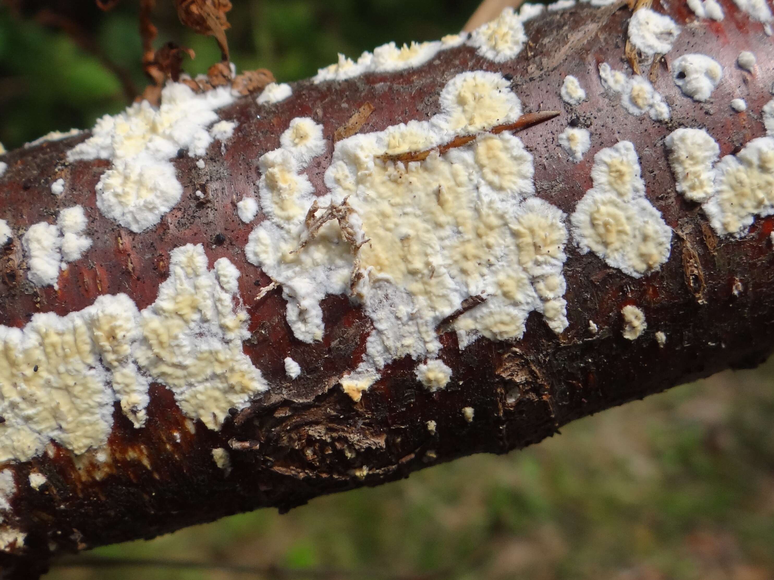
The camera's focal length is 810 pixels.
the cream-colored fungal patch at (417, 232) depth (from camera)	11 cm
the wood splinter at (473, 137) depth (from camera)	11 cm
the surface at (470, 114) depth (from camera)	12 cm
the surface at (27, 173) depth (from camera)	12 cm
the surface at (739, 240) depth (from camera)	11 cm
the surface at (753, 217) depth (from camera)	11 cm
